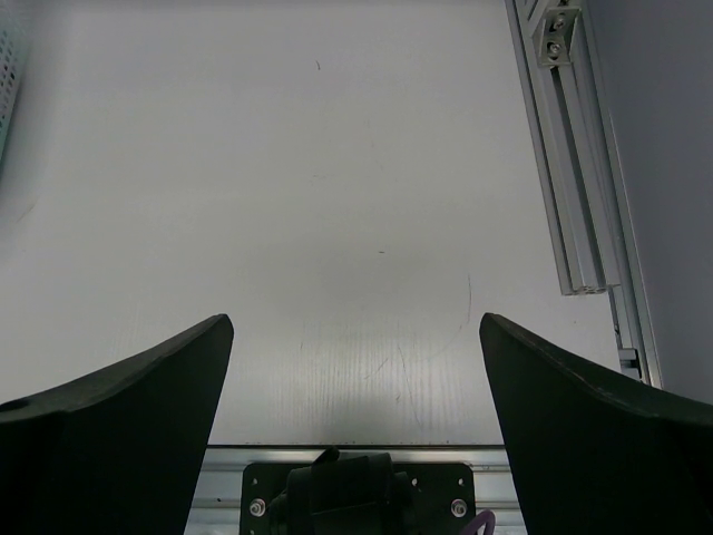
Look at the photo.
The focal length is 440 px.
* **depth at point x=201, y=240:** 17.5 inches
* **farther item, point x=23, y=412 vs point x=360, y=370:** Point x=360, y=370
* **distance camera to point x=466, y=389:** 15.7 inches
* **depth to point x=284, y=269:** 17.1 inches
